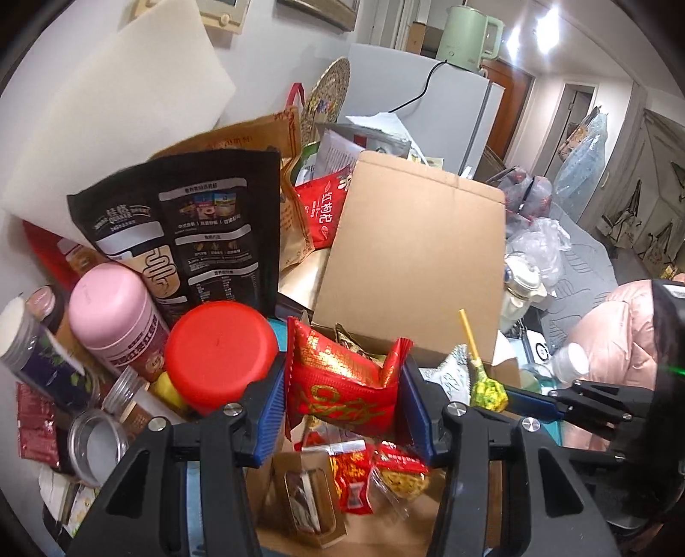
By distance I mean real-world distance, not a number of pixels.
Pixel (165,149) and pixel (452,200) are 34.2 cm apart.
From the lens, pixel (442,445) is about 6.3 cm away.
When pixel (518,370) and pixel (165,149) are compared by camera distance, the farther is pixel (518,370).
From the lens, pixel (405,239) is about 30.5 cm away.
Pixel (405,239) and pixel (518,370) are 20.6 cm apart.
Between pixel (523,395) and pixel (433,399), the one that comes first in depth is pixel (433,399).
